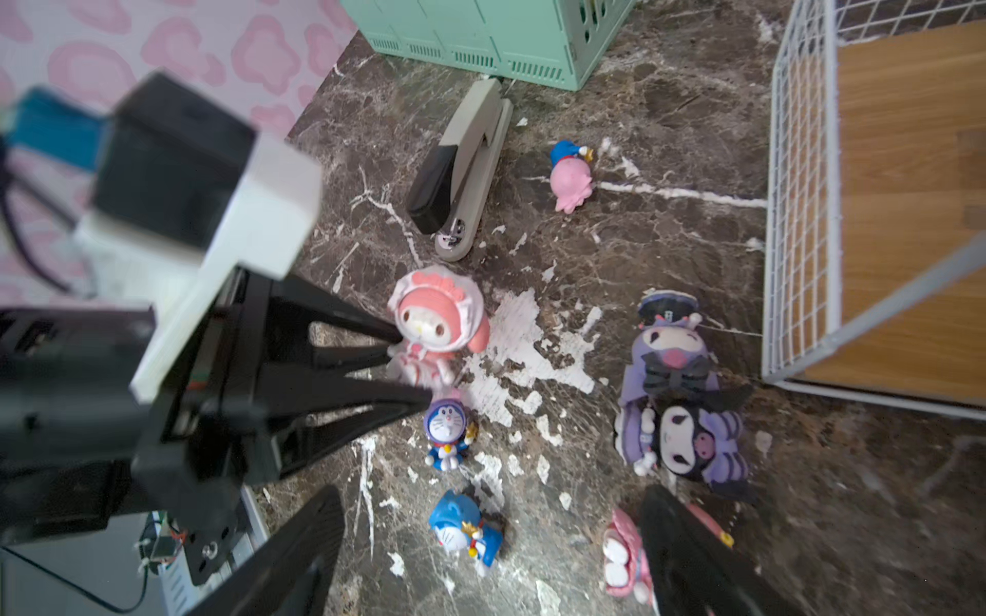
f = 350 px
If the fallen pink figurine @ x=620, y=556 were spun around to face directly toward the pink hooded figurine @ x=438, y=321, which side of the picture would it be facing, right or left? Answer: Left
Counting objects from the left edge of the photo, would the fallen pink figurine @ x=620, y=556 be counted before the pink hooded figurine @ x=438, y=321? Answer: No
